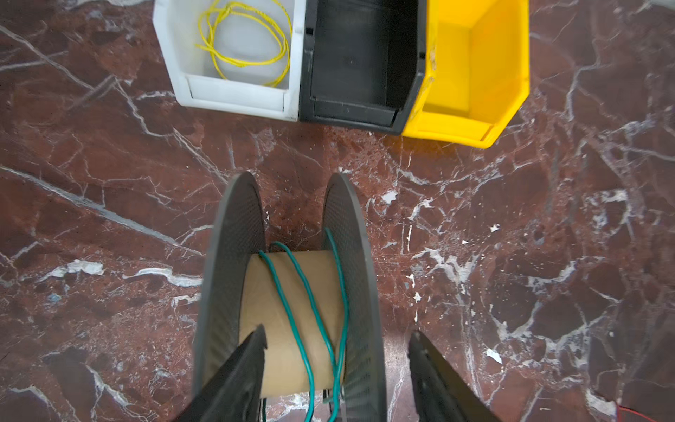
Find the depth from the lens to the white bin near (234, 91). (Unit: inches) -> 9 inches
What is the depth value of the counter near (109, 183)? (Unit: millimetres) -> 249 millimetres
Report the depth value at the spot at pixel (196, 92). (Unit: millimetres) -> 234 millimetres
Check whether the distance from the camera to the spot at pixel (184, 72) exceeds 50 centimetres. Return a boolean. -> false
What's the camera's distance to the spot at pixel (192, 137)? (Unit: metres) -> 0.27 metres
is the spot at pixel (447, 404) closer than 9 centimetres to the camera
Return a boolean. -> true
